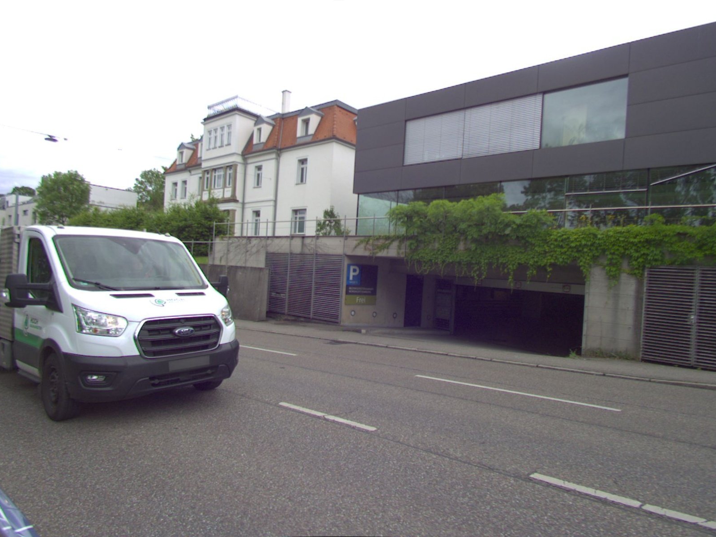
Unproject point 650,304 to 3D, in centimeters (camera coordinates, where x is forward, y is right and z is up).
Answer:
(1054, 674, -81)

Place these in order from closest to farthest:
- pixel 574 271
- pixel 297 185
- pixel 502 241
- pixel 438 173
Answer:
pixel 574 271 → pixel 502 241 → pixel 438 173 → pixel 297 185

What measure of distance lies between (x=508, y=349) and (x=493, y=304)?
15.1 meters

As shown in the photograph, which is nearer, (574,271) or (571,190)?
(574,271)

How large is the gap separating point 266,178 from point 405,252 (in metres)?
19.7

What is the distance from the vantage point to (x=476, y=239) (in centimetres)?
1323

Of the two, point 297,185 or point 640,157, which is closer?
point 640,157

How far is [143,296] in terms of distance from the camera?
5.91 meters

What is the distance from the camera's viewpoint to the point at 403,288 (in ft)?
62.0

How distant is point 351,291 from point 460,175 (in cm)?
683

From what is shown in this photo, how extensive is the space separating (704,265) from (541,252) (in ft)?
11.1

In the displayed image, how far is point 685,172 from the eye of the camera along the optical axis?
14.8 metres

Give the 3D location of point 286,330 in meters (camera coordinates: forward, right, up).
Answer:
(15.38, -2.48, -2.08)

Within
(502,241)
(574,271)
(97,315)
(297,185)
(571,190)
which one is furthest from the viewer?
(297,185)

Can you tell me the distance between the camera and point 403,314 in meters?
19.0

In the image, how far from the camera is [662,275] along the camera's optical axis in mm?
12349

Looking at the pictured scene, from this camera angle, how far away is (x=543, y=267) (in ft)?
46.7

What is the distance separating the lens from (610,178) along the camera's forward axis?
15.8 meters

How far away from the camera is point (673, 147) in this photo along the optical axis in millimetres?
14515

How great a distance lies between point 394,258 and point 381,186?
638cm

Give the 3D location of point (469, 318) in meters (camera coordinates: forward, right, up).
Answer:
(27.82, 6.87, -3.02)

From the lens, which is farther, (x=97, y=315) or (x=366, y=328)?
(x=366, y=328)

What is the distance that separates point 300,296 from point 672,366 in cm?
1234
